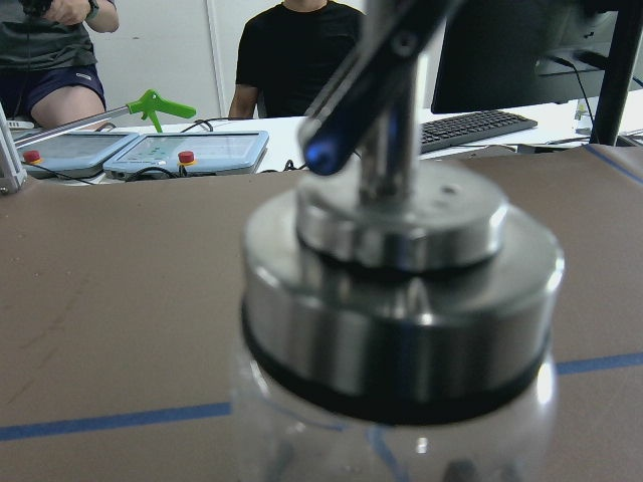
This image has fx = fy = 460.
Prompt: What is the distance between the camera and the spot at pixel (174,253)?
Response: 45.2 centimeters

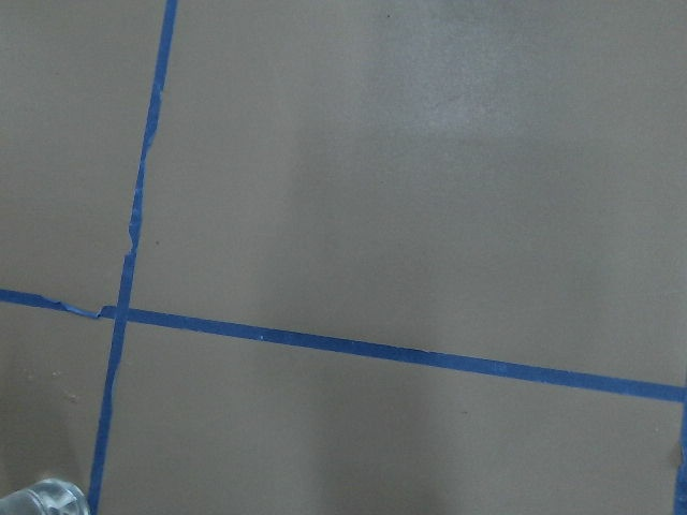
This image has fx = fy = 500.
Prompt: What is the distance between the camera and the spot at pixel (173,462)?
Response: 36.8 centimeters

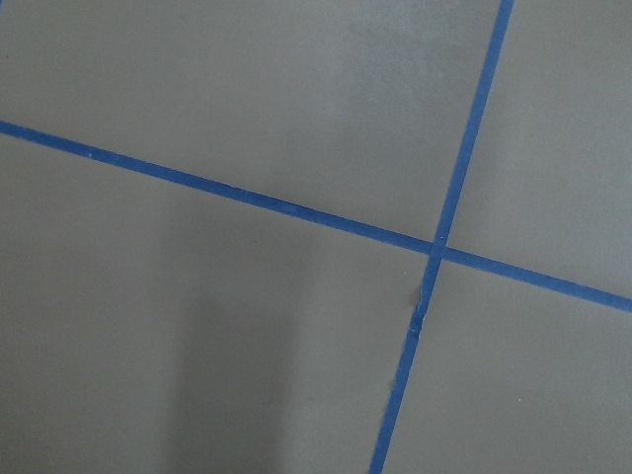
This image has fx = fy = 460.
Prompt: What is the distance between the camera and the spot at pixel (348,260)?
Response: 36.0 centimeters

